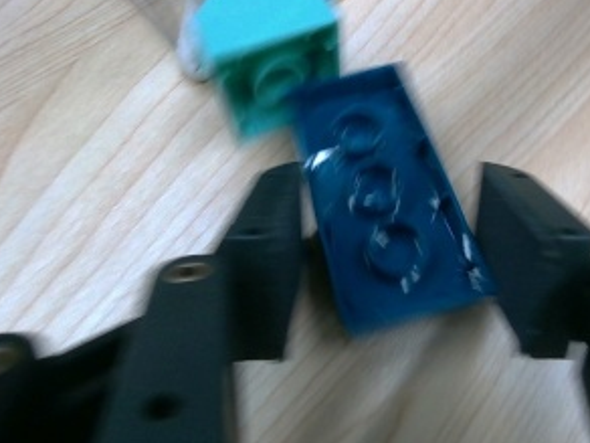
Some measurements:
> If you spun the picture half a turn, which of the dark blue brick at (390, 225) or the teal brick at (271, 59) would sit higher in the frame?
the dark blue brick
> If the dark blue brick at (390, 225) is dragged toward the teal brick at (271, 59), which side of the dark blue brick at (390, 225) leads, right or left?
left
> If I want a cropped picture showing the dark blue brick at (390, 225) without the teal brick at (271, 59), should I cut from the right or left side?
left
